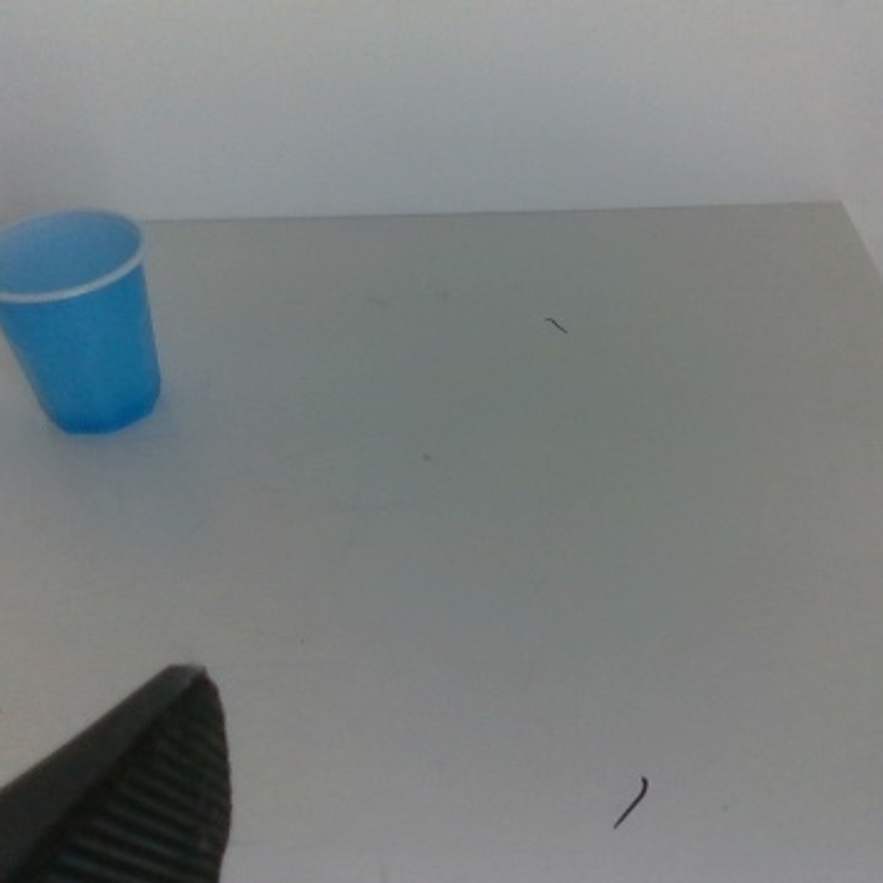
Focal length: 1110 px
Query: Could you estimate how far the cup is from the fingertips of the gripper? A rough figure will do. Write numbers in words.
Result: thirty-eight centimetres
